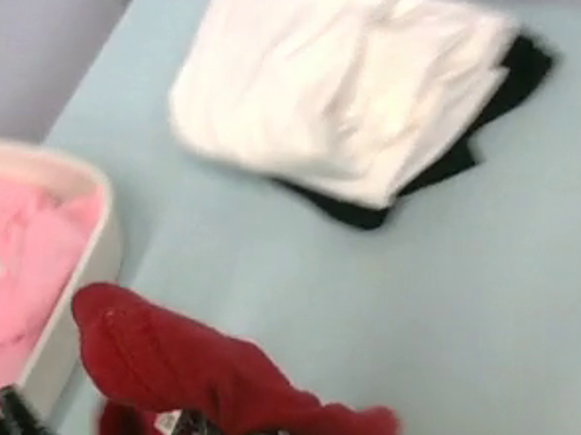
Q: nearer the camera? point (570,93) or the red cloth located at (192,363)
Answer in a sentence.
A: Checking point (570,93) against the red cloth located at (192,363), the one with less depth is the red cloth located at (192,363).
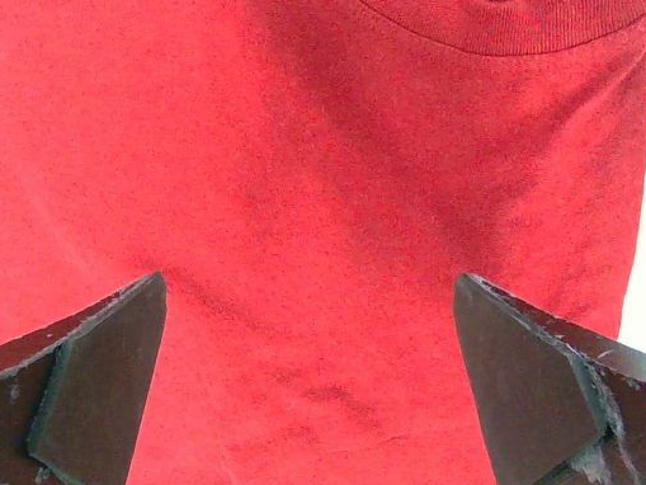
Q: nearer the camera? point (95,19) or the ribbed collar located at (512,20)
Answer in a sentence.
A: Checking point (95,19) against the ribbed collar located at (512,20), the one with less depth is the ribbed collar located at (512,20).
